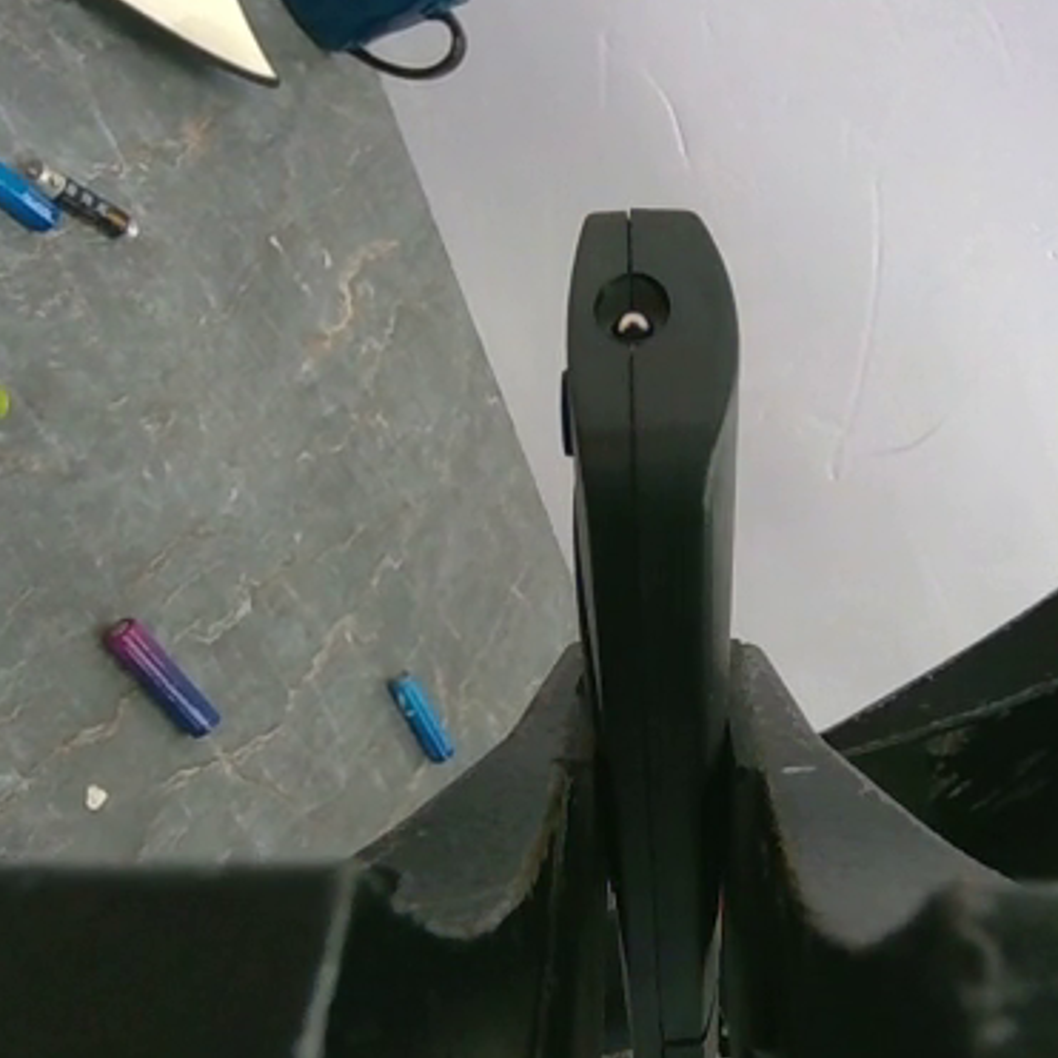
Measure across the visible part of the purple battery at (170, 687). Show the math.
Actual size ≈ 4.3 cm
Edge pixels: (116, 626), (208, 731)
Size in the image = √((208 - 116)² + (731 - 626)²) = 140 px
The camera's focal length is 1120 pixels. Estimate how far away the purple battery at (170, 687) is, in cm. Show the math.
Distance = focal length · actual size / size in the image = 1120 · 4.3 / 140 = 34.4 cm
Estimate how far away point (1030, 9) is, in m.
0.70
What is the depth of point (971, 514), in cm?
76.4
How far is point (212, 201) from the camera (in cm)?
46.3
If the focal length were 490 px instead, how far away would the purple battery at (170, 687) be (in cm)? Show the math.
Distance = focal length · actual size / size in the image = 490 · 4.3 / 140 = 15.1 cm
